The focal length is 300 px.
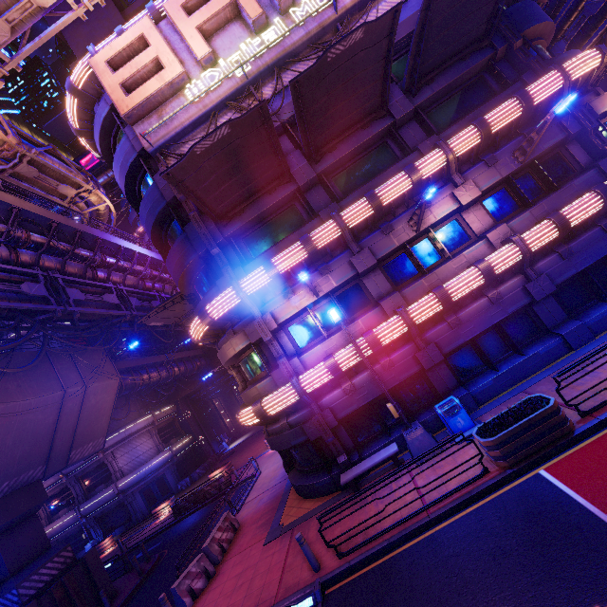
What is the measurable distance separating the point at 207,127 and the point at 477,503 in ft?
56.3

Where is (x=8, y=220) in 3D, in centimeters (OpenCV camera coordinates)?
(-1444, -406, 1484)

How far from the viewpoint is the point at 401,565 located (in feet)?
24.3

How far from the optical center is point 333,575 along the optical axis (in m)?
8.17

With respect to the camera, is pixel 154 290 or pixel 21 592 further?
pixel 154 290

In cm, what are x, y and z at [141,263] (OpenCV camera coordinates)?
(-1312, -327, 2462)

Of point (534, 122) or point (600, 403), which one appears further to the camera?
point (534, 122)

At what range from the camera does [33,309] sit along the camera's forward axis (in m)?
14.4

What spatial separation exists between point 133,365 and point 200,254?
17414 mm

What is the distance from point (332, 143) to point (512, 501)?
13.6m

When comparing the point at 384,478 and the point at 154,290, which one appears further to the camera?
the point at 154,290

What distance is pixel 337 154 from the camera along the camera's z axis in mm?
13422

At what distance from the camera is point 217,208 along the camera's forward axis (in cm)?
1308

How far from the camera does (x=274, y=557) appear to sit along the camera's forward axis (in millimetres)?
10641

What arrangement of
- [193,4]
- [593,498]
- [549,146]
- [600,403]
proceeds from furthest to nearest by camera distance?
[193,4] → [549,146] → [600,403] → [593,498]

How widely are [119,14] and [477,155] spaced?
2146cm

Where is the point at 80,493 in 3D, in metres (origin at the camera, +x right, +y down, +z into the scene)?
(-23.87, 20.32, 32.44)

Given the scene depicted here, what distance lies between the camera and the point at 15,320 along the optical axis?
14.0 meters

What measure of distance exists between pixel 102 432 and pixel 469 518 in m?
22.5

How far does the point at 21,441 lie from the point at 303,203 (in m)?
18.3

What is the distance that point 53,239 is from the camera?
1744 cm

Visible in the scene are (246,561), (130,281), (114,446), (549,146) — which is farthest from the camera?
(114,446)

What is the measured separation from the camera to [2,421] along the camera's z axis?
14.2 m
